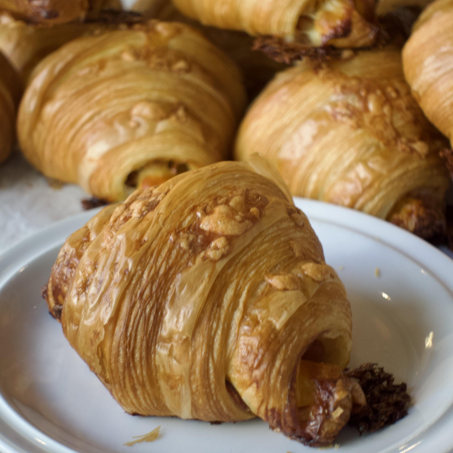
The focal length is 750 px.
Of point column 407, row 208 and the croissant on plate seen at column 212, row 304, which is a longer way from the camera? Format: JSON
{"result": "point column 407, row 208"}

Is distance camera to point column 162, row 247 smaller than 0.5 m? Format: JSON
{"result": true}

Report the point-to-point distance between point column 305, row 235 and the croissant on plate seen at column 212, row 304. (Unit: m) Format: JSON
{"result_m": 0.05}

